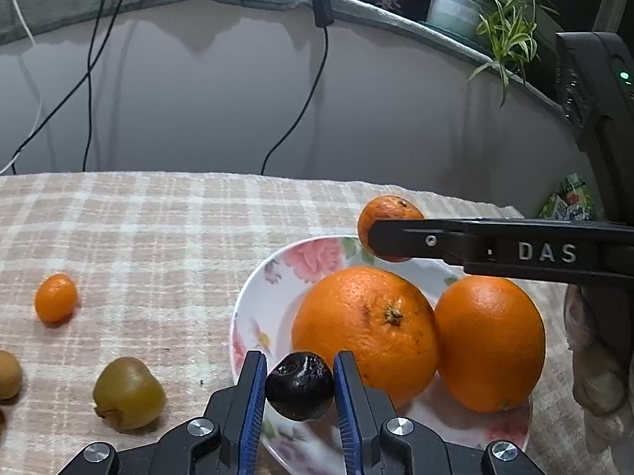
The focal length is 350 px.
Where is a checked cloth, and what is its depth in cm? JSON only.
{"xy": [138, 236], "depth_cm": 22.6}
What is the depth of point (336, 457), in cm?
13.5
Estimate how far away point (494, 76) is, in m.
0.443
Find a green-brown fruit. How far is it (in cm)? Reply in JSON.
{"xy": [128, 394], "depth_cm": 12.6}
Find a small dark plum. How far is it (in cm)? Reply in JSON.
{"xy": [300, 385], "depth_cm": 11.2}
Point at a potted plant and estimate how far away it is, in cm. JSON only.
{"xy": [470, 5], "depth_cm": 38.6}
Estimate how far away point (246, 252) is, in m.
0.243
